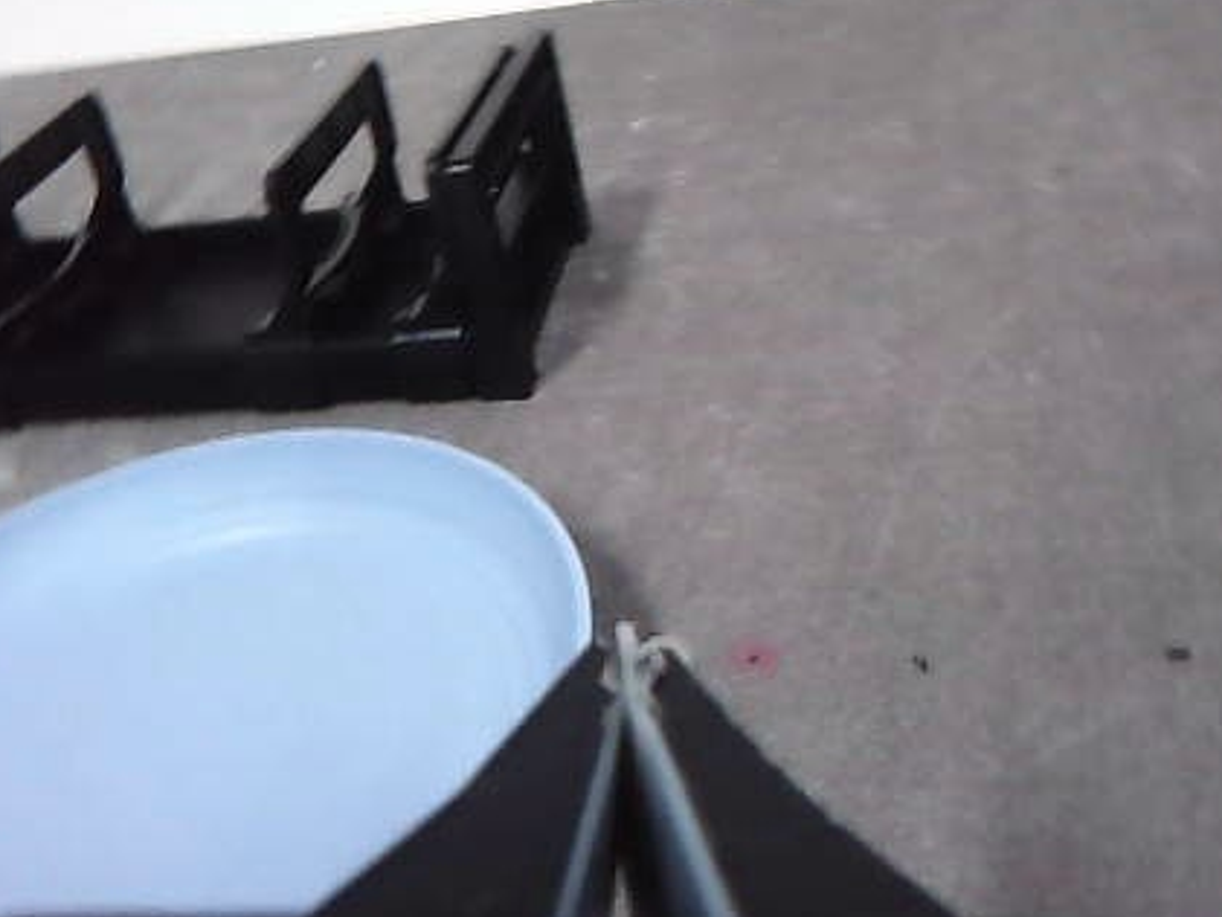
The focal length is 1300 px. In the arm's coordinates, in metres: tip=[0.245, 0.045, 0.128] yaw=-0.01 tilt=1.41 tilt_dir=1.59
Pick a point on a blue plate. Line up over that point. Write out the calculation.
Blue plate: pixel (155, 718)
Going straight down, the gripper lands: below the picture
Error right in the picture ~ -0.136 m
Error up in the picture ~ 0.134 m
Picture right, in the arm's axes = (cos(yaw), sin(yaw)) = (cos(-0.01), sin(-0.01)) = (1.000, -0.010)
Picture up, in the arm's axes = (-sin(yaw), cos(yaw)) = (0.010, 1.000)
Move = error right * picture right + error up * picture up = -0.136 * (1.000, -0.010) + 0.134 * (0.010, 1.000) = (-0.135, 0.135) m
Goal = tip + move = (0.245, 0.045) + (-0.135, 0.135) = (0.110, 0.180) m
Distance to move = sqrt((-0.135)**2 + 0.135**2) = 0.191 m
Lined up already (within 0.02 m)? 0.191 >= 0.02, so no
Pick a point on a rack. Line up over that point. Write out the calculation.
Rack: pixel (126, 282)
Going straight down, the gripper lands: below the picture
Error right in the picture ~ -0.217 m
Error up in the picture ~ 0.367 m
Picture right, in the arm's axes = (cos(yaw), sin(yaw)) = (cos(-0.01), sin(-0.01)) = (1.000, -0.010)
Picture up, in the arm's axes = (-sin(yaw), cos(yaw)) = (0.010, 1.000)
Move = error right * picture right + error up * picture up = -0.217 * (1.000, -0.010) + 0.367 * (0.010, 1.000) = (-0.213, 0.369) m
Goal = tip + move = (0.245, 0.045) + (-0.213, 0.369) = (0.032, 0.414) m
Distance to move = sqrt((-0.213)**2 + 0.369**2) = 0.426 m
Lined up already (within 0.02 m)? 0.426 >= 0.02, so no
